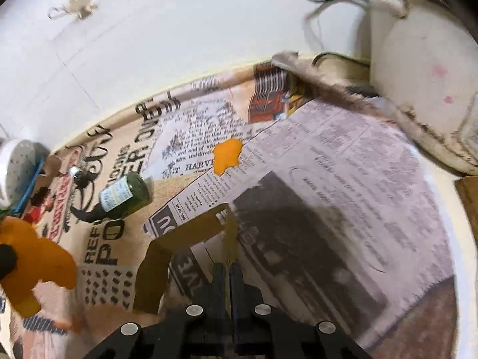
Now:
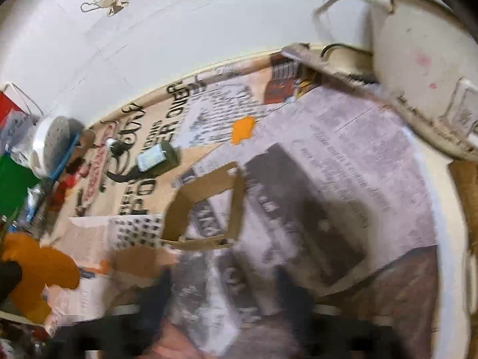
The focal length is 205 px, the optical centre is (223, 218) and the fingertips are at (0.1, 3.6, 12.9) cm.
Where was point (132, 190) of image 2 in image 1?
[98, 233]
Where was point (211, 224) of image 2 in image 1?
[199, 282]
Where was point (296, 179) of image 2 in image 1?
[302, 218]
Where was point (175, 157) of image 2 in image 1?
[146, 192]
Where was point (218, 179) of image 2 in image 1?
[204, 226]
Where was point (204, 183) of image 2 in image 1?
[184, 230]
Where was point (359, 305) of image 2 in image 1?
[383, 358]
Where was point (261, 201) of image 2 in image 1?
[260, 250]
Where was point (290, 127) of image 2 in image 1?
[286, 151]
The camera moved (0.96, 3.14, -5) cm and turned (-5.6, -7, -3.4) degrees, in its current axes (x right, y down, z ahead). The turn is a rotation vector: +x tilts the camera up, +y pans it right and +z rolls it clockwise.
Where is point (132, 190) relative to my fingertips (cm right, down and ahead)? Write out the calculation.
Match in image 1: (98, 233)
Lens distortion: too large to triangulate
Estimated depth: about 30.7 cm
Right of the camera: about -14.7 cm
Down from the camera: about -4.5 cm
From the fingertips = (right, down, depth) - fingertips = (-14.7, -4.5, 30.7) - (0.1, 3.6, 12.9) = (-14.8, -8.1, 17.8) cm
Would closing now pinch that exact spot? no
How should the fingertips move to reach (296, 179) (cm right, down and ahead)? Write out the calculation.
Match in image 1: (302, 218)
Lens distortion: small
Without the rotation = (302, 218) rotated by (5.6, 7, 3.4) degrees = (333, 203)
Disparity in x = 333 - 296 = 37 px
Pixels from centre = 333 - 223 = 110 px
Depth = (focal length * move right - pixels from centre * move ahead) / disparity = (205 * 0.96 - 110 * (-5)) / 37 = (196.8 - (-550)) / 37 = 746.8 / 37 = 20.2 cm
Right of the camera: about 7.7 cm
Down from the camera: about -4.2 cm
From the fingertips = (right, down, depth) - fingertips = (7.7, -4.2, 20.2) - (0.1, 3.6, 12.9) = (7.6, -7.8, 7.3) cm
Would closing now pinch that exact spot? no
